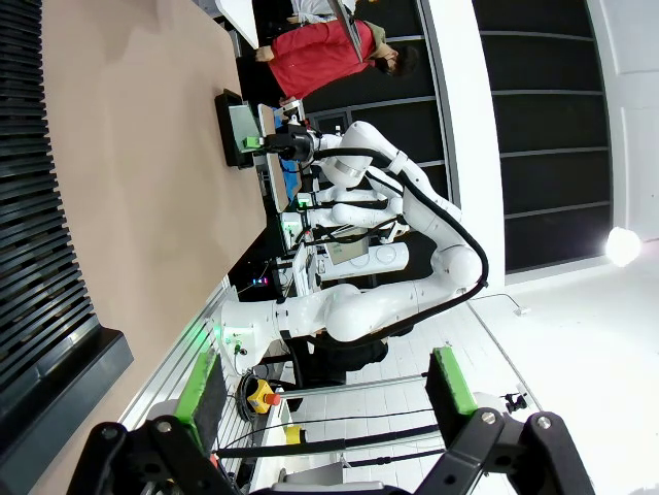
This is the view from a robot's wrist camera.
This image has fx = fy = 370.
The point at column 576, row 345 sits 3.57 meters from the camera.
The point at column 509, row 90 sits 4.42 meters from the camera.
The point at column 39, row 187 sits 0.23 meters from the camera.
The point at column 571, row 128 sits 4.53 meters from the camera.
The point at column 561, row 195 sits 4.87 meters from the camera.
